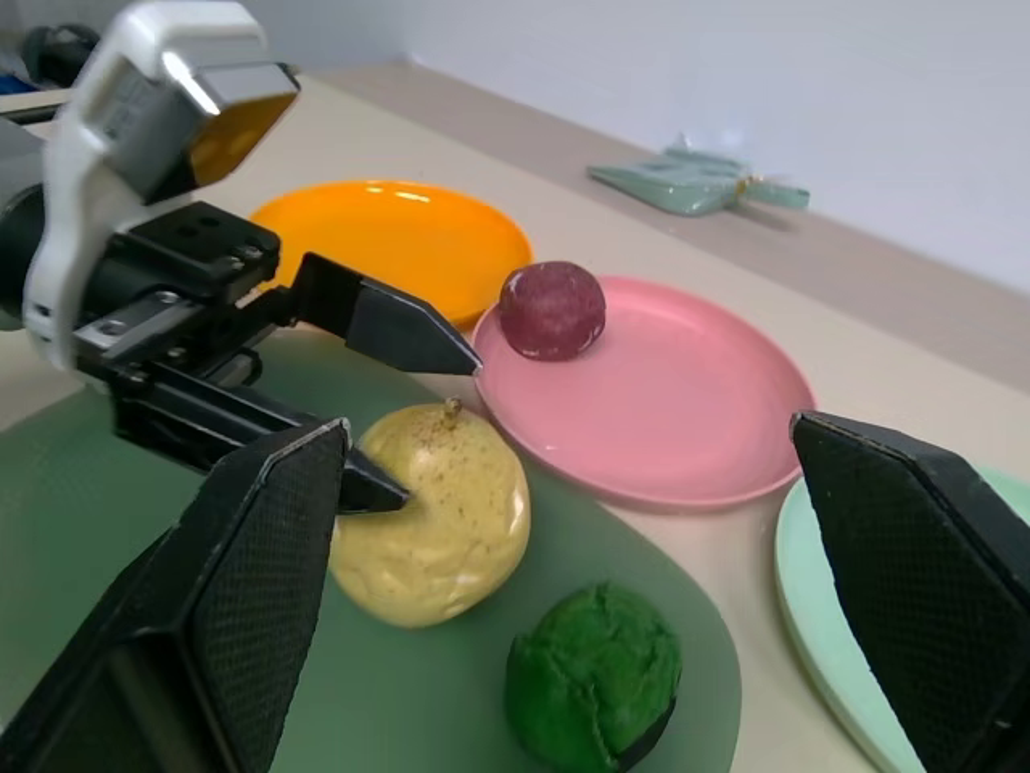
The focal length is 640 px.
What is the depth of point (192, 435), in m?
0.16
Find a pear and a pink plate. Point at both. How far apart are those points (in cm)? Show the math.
Pear: pixel (416, 564), depth ≈ 19.1 cm
Pink plate: pixel (670, 417), depth ≈ 35.4 cm
Offset across the image ≈ 12.3 cm
Depth offset = 35.4 − 19.1 = 16.3 cm
Straight-line distance = √(offset across the image² + depth offset²) = √(12.3² + 16.3²) = 20.4 cm
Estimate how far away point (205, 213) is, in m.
0.20
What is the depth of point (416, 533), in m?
0.19
